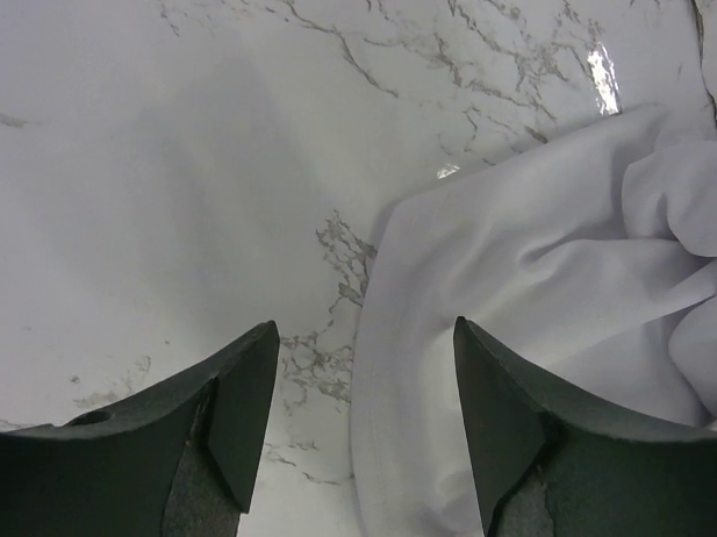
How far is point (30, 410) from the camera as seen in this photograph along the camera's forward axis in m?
0.171

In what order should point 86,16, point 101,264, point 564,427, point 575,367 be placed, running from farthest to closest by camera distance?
point 575,367
point 101,264
point 86,16
point 564,427

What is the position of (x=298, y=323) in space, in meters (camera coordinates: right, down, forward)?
(-0.023, 0.021, 0.175)

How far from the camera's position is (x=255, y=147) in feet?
0.511

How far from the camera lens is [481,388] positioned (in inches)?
4.31

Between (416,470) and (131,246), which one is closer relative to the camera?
(131,246)

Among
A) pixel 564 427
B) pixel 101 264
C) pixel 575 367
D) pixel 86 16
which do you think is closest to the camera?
pixel 564 427

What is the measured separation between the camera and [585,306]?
0.508 ft

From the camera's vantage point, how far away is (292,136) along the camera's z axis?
157 millimetres

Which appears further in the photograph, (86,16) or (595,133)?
(595,133)

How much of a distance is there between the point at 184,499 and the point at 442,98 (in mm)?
142

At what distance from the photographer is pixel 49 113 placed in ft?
0.475

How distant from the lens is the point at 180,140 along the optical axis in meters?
0.152

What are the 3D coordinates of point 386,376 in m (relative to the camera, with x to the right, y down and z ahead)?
(0.011, 0.044, 0.186)

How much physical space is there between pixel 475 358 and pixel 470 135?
0.087 meters

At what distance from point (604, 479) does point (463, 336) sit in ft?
0.258

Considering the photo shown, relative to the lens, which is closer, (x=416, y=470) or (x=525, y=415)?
(x=525, y=415)

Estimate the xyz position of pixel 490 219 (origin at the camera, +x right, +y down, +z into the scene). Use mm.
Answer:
(47, -18, 161)

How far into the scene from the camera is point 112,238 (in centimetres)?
15.8

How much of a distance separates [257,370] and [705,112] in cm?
19.2

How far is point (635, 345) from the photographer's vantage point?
18.9 cm

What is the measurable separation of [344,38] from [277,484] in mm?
176

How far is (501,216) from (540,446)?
0.339ft
